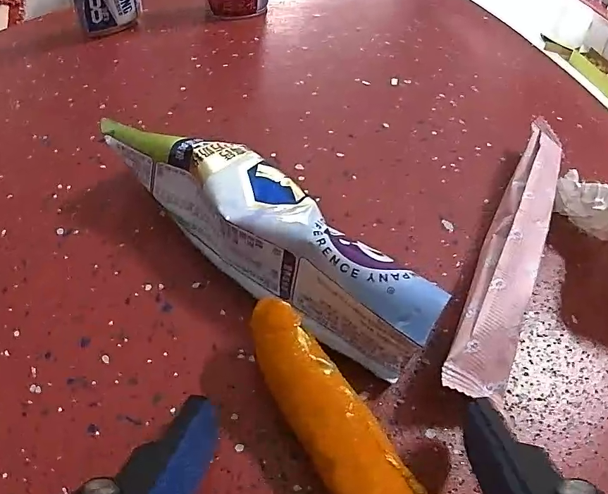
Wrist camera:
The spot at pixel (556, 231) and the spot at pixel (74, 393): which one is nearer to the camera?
the spot at pixel (74, 393)
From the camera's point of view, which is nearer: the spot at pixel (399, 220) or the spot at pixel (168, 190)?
the spot at pixel (168, 190)
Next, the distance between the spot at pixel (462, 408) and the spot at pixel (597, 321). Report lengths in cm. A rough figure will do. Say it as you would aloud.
eight centimetres
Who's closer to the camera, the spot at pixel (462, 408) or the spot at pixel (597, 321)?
the spot at pixel (462, 408)
